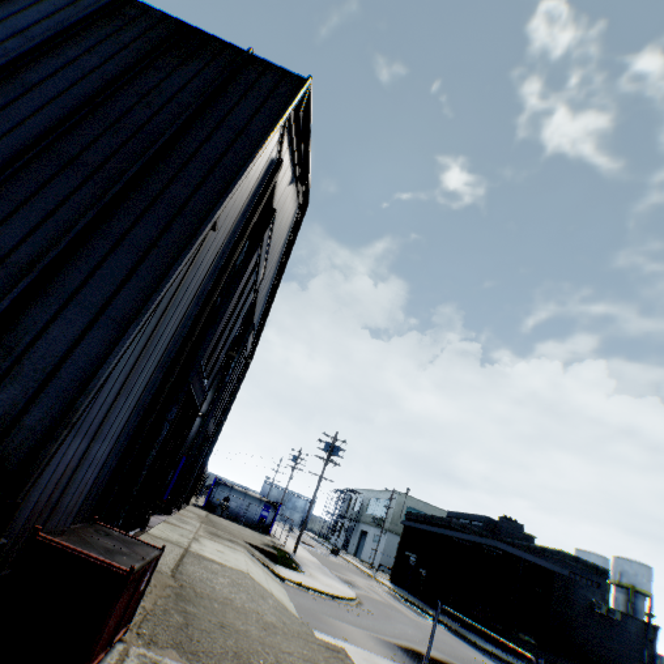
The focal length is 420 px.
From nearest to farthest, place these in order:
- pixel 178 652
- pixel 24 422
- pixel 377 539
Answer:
pixel 24 422 < pixel 178 652 < pixel 377 539

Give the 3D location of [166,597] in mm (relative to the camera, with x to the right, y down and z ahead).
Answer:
(-3300, 5271, 7823)

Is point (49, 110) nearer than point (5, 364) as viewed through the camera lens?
No

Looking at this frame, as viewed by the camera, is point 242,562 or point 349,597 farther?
point 349,597

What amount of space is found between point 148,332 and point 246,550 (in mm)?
15916

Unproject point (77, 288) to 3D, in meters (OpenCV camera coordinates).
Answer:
(-3.34, -0.57, 5.26)

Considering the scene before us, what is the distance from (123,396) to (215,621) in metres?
4.75

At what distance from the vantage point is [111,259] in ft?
18.5

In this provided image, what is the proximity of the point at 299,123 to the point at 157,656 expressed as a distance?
12.3 meters

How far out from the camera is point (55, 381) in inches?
180

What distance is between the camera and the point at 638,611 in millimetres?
51550

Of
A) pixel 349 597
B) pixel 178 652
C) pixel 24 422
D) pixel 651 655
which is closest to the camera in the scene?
pixel 24 422

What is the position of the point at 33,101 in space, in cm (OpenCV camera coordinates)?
(-496, -380, 675)

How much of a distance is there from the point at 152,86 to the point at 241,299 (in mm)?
7329

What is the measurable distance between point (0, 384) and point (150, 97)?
5.93 meters

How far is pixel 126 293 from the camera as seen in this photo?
5.44m

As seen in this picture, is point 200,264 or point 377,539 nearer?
point 200,264

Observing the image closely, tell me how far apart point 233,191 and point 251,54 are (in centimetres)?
459

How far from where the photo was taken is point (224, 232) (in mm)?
8987

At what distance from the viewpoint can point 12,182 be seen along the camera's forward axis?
5.80 metres

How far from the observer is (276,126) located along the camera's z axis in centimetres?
818

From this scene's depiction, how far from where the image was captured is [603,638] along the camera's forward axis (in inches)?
1117

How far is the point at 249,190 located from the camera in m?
9.67
